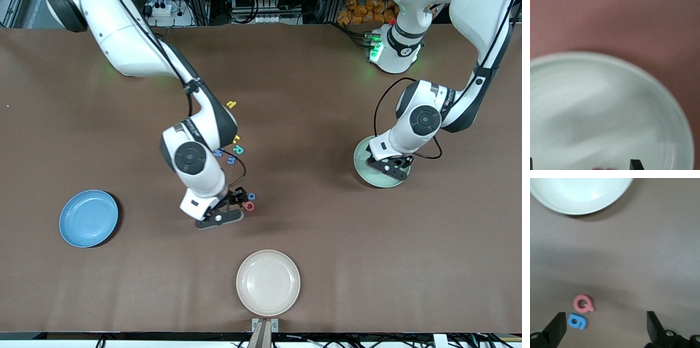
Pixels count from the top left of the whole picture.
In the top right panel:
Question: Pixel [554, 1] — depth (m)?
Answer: 0.172

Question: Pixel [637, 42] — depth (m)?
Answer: 0.185

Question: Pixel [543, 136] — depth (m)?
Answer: 0.193

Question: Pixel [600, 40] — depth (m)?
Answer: 0.182

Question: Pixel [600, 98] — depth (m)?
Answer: 0.189

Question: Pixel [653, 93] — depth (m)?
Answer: 0.177

